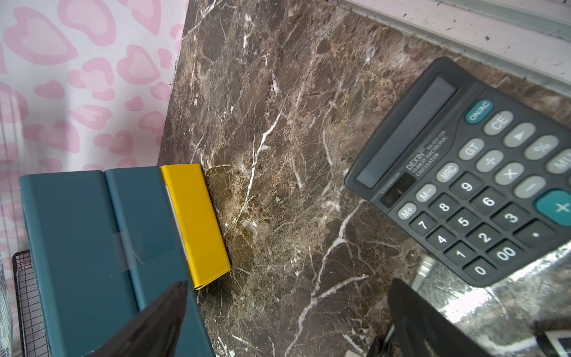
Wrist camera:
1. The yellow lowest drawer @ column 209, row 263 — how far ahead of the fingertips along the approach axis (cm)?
17.6 cm.
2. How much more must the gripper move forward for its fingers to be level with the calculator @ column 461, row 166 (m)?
0.086 m.
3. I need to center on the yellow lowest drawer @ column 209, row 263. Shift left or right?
Left.
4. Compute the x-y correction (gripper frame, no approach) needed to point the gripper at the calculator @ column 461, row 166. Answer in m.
0.141 m to the right; 0.025 m up.
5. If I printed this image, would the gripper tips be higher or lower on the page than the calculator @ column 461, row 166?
Lower.
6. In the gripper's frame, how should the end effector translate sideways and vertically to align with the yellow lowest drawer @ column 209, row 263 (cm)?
12.5 cm to the left; 17.9 cm down.
